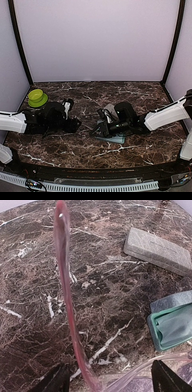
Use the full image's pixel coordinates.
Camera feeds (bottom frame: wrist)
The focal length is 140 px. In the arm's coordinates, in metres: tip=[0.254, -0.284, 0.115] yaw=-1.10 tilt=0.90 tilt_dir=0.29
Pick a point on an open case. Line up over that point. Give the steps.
Open case: at (179, 324)
Spot straight below the gripper: (96, 364)
Offset right in the image ≈ 0.148 m
Offset up in the image ≈ 0.060 m
Image right, in the arm's axes = (cos(yaw), sin(yaw)) = (cos(-1.10), sin(-1.10)) = (0.454, -0.891)
Image up, in the arm's axes = (-sin(yaw), cos(yaw)) = (0.891, 0.454)
Move = offset right × image right + offset up × image up = 0.148 × (0.454, -0.891) + 0.060 × (0.891, 0.454) = (0.121, -0.105) m
Target = tip + move = (0.254, -0.284) + (0.121, -0.105) = (0.375, -0.389) m
Distance to move = √(0.121² + (-0.105)²) = 0.160 m
Lined up before the move (within 0.02 m)? 0.160 ≥ 0.02, so no
